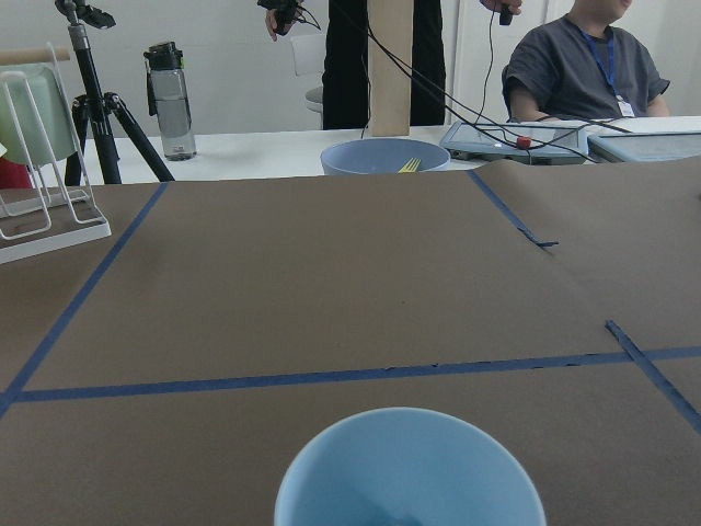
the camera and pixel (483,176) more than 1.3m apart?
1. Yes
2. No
2. No
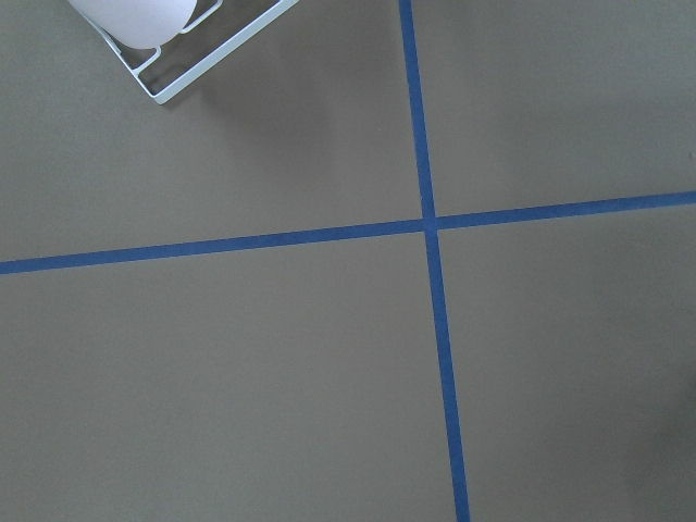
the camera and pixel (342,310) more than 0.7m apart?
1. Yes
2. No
2. No
